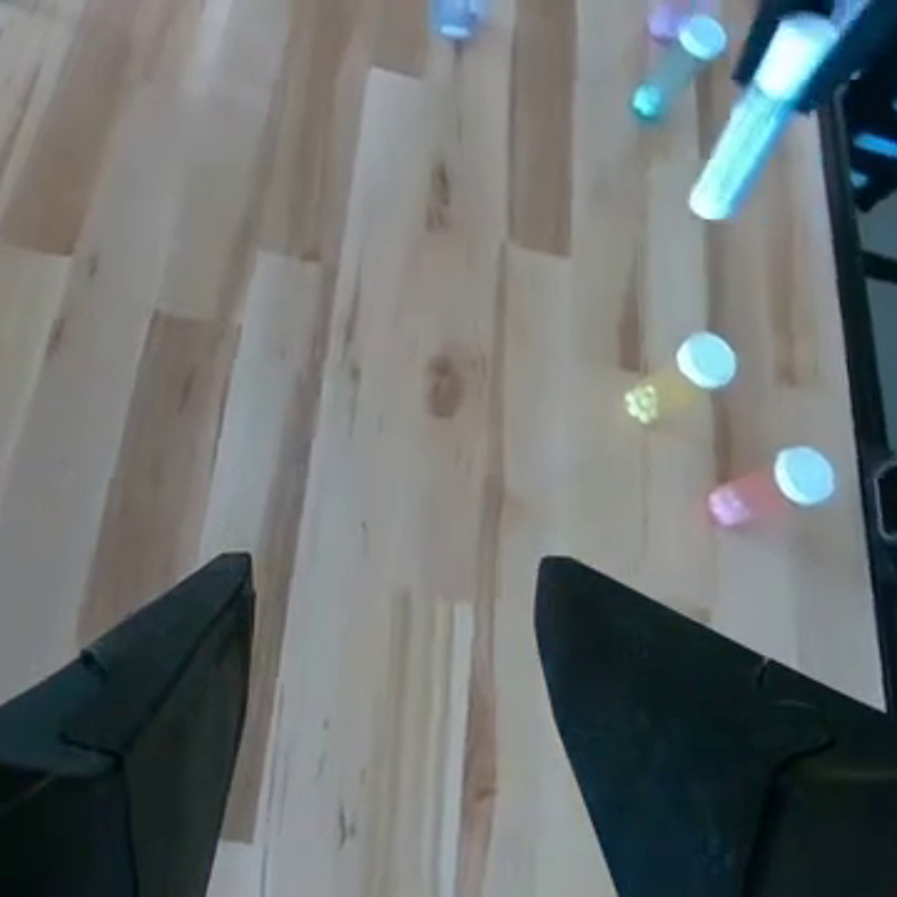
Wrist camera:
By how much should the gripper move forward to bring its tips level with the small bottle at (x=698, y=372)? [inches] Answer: 11.0 inches
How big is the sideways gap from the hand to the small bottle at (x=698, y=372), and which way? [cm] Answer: 16.1 centimetres right
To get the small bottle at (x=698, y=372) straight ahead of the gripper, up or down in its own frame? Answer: down
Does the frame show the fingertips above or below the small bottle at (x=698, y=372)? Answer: below
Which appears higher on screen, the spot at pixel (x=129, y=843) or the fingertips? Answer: the fingertips
